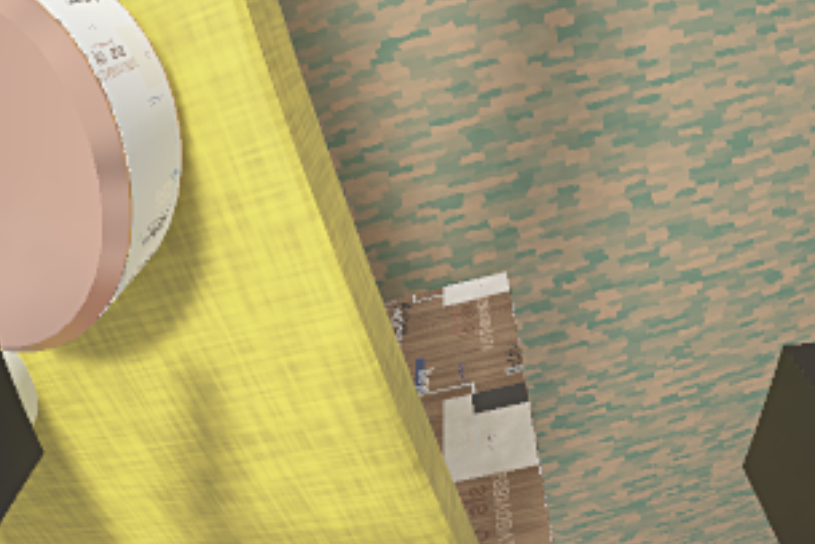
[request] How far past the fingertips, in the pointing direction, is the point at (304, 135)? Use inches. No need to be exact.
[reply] Roughly 3 in
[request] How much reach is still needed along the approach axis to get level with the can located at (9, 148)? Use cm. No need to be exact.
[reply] Roughly 3 cm
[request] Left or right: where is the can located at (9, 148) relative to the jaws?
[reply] Left
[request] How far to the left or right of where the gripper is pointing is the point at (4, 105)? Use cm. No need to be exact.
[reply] 7 cm left
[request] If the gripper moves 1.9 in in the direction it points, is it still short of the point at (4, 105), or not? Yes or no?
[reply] No
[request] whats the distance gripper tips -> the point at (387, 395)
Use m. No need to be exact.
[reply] Roughly 0.09 m
